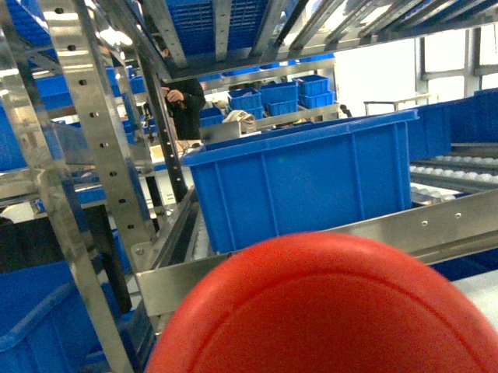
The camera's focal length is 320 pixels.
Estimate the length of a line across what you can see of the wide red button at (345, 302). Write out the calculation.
Actual size ≈ 13.0 cm
Endpoints: (182, 302), (471, 302)
Apparent size = 471 - 182 = 289 px
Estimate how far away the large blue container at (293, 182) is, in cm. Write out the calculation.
Actual size ≈ 33.3 cm
Endpoints: (200, 203), (408, 157)
Apparent size = √((408 - 200)² + (203 - 157)²) = 213 px
Depth = focal length · actual size / apparent size = 320 · 33.3 / 213 = 50.0 cm
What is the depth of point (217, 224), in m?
0.468
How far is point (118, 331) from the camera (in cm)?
57.6
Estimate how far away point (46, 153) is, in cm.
48.8
